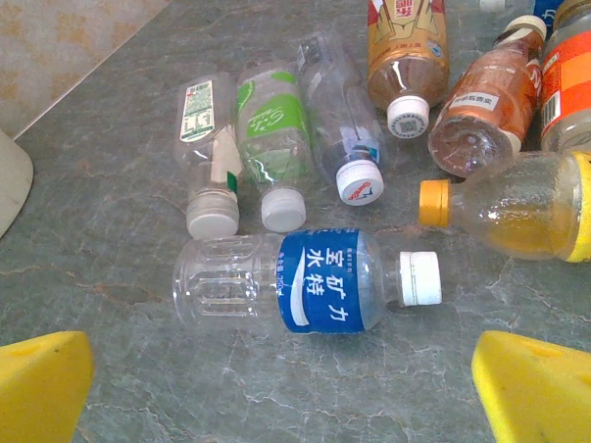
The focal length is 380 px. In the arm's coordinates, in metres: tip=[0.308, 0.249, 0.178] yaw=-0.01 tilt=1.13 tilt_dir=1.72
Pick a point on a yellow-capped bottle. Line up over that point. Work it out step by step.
Yellow-capped bottle: pixel (524, 204)
Going straight down, the gripper lands at: (369, 431)
Offset right in the image ~ 0.105 m
Offset up in the image ~ 0.098 m
Image right, in the arm's axes = (cos(yaw), sin(yaw)) = (cos(-0.01), sin(-0.01)) = (1.000, -0.010)
Image up, in the arm's axes = (-sin(yaw), cos(yaw)) = (0.010, 1.000)
Move = offset right * image right + offset up * image up = 0.105 * (1.000, -0.010) + 0.098 * (0.010, 1.000) = (0.106, 0.097) m
Goal = tip + move = (0.308, 0.249) + (0.106, 0.097) = (0.414, 0.346) m
Distance to move = sqrt(0.106**2 + 0.097**2) = 0.144 m
Lined up to begin with (within 0.02 m)? 0.144 >= 0.02, so no
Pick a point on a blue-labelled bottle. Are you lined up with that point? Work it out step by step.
Blue-labelled bottle: pixel (321, 281)
Going straight down, the gripper lands at: (369, 431)
Offset right in the image ~ -0.009 m
Offset up in the image ~ 0.065 m
Image right, in the arm's axes = (cos(yaw), sin(yaw)) = (cos(-0.01), sin(-0.01)) = (1.000, -0.010)
Image up, in the arm's axes = (-sin(yaw), cos(yaw)) = (0.010, 1.000)
Move = offset right * image right + offset up * image up = -0.009 * (1.000, -0.010) + 0.065 * (0.010, 1.000) = (-0.008, 0.065) m
Goal = tip + move = (0.308, 0.249) + (-0.008, 0.065) = (0.300, 0.314) m
Distance to move = sqrt((-0.008)**2 + 0.065**2) = 0.065 m
Lined up (within 0.02 m)? 0.065 >= 0.02, so no
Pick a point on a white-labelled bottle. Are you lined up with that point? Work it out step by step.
White-labelled bottle: pixel (206, 152)
Going straight down, the gripper lands at: (369, 431)
Offset right in the image ~ -0.097 m
Offset up in the image ~ 0.195 m
Image right, in the arm's axes = (cos(yaw), sin(yaw)) = (cos(-0.01), sin(-0.01)) = (1.000, -0.010)
Image up, in the arm's axes = (-sin(yaw), cos(yaw)) = (0.010, 1.000)
Move = offset right * image right + offset up * image up = -0.097 * (1.000, -0.010) + 0.195 * (0.010, 1.000) = (-0.095, 0.196) m
Goal = tip + move = (0.308, 0.249) + (-0.095, 0.196) = (0.213, 0.445) m
Distance to move = sqrt((-0.095)**2 + 0.196**2) = 0.218 m
Lined up (within 0.02 m)? 0.218 >= 0.02, so no
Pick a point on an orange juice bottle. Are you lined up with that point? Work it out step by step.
Orange juice bottle: pixel (409, 66)
Going straight down, the gripper lands at: (369, 431)
Offset right in the image ~ 0.071 m
Offset up in the image ~ 0.232 m
Image right, in the arm's axes = (cos(yaw), sin(yaw)) = (cos(-0.01), sin(-0.01)) = (1.000, -0.010)
Image up, in the arm's axes = (-sin(yaw), cos(yaw)) = (0.010, 1.000)
Move = offset right * image right + offset up * image up = 0.071 * (1.000, -0.010) + 0.232 * (0.010, 1.000) = (0.073, 0.231) m
Goal = tip + move = (0.308, 0.249) + (0.073, 0.231) = (0.381, 0.480) m
Distance to move = sqrt(0.073**2 + 0.231**2) = 0.242 m
Lined up (within 0.02 m)? 0.242 >= 0.02, so no
